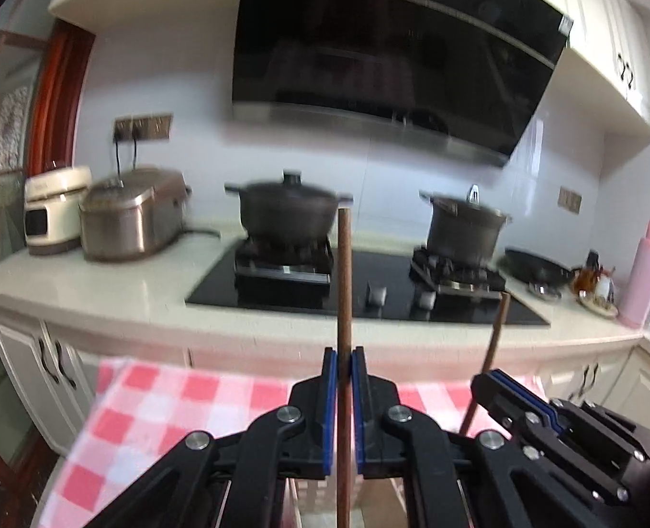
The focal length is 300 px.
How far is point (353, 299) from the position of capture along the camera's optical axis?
0.567 m

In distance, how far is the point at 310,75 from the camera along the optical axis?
0.679m

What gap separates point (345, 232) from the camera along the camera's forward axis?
141 mm

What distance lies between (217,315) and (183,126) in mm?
735

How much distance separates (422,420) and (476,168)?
43.28 inches

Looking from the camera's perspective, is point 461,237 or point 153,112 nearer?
point 461,237

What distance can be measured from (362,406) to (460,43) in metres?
0.873

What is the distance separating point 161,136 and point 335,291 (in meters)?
0.808

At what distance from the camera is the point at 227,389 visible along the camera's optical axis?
0.423 meters

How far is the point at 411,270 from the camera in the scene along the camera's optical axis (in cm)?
79.6

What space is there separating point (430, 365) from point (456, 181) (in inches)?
29.36

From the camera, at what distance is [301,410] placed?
0.272 feet

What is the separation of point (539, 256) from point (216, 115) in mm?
1344

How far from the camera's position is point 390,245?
983mm

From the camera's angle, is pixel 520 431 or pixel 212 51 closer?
pixel 520 431

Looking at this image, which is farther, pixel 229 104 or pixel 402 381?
pixel 229 104

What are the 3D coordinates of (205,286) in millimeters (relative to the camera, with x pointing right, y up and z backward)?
(-231, -39, -537)

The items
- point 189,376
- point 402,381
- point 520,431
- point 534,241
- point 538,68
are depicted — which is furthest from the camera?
point 534,241

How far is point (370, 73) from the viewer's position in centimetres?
67.1

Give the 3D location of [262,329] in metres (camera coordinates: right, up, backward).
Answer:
(-0.097, -0.098, -0.436)

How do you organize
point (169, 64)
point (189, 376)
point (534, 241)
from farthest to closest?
1. point (534, 241)
2. point (169, 64)
3. point (189, 376)

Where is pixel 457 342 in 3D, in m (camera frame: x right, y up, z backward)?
(0.228, -0.134, -0.459)

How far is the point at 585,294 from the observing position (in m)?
0.761
